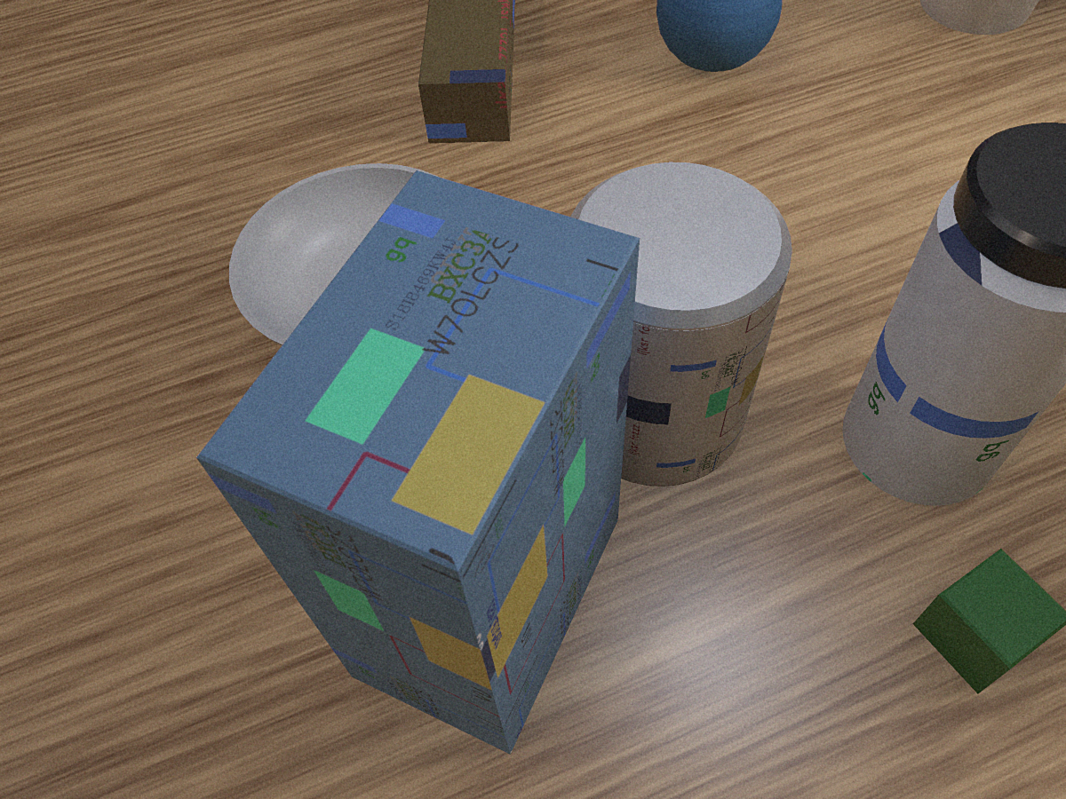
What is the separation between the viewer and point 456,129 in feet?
1.566

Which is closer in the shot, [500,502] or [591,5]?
[500,502]

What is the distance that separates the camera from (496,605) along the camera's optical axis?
21.6 cm

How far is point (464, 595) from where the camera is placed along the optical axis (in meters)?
0.187

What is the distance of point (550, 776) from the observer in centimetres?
30.5

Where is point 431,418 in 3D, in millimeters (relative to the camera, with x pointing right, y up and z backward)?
(-22, -4, -196)

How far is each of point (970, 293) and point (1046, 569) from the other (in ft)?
0.453

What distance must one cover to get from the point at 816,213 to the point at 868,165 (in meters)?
0.046

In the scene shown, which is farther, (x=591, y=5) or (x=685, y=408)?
(x=591, y=5)

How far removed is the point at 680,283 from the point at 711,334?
0.061 ft

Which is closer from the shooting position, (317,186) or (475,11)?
(317,186)

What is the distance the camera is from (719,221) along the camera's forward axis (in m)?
0.294

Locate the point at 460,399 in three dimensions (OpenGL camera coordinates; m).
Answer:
(-0.016, 0.000, -0.199)

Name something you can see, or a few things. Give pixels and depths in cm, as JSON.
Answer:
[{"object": "box", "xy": [445, 447], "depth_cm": 19.2}, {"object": "cube", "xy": [990, 620], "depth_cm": 29.8}]

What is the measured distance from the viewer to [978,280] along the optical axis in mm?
258

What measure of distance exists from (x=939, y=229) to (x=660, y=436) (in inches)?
4.54

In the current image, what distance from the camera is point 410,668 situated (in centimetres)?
27.0

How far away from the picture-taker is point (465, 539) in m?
0.180
